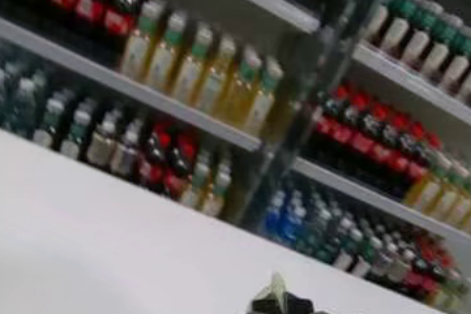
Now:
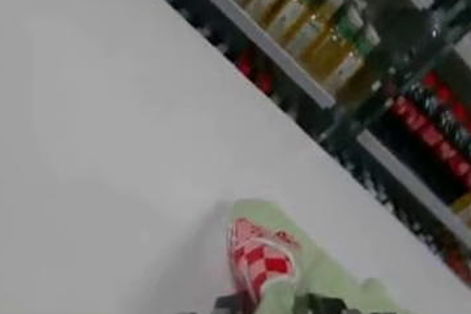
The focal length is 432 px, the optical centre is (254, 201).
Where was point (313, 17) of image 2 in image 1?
[213, 70]
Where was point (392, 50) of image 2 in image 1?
[298, 76]
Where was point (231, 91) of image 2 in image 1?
[118, 214]
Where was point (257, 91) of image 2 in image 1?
[151, 196]
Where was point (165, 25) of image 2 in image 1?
[30, 172]
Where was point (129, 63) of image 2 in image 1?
out of view
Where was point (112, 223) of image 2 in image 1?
out of view
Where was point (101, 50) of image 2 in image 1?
out of view
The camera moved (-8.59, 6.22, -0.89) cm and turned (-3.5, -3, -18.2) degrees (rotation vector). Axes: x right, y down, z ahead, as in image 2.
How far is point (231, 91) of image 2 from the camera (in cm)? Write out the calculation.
In image 1: (118, 214)
Lens distortion: small
With the camera's turn undone = (118, 214) rotated by (3.5, 3, 18.2) degrees = (149, 149)
Parallax in x = 149 - 231 = -82 px
Pixels from centre = 149 - 254 = -105 px
Depth = (focal length × move right - pixels from centre × move ahead) / parallax = (432 × (-8.59) - (-105) × (-0.89)) / (-82) = (-3710.88 - 93.45) / (-82) = -3804.33 / (-82) = 46.4 cm
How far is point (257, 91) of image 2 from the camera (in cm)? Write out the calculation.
In image 1: (151, 196)
Lens distortion: small
With the camera's turn undone = (151, 196) rotated by (3.5, 3, 18.2) degrees = (185, 142)
Parallax in x = 185 - 257 = -72 px
Pixels from centre = 185 - 254 = -69 px
Depth = (focal length × move right - pixels from centre × move ahead) / parallax = (432 × (-8.59) - (-69) × (-0.89)) / (-72) = (-3710.88 - 61.41) / (-72) = -3772.29 / (-72) = 52.4 cm
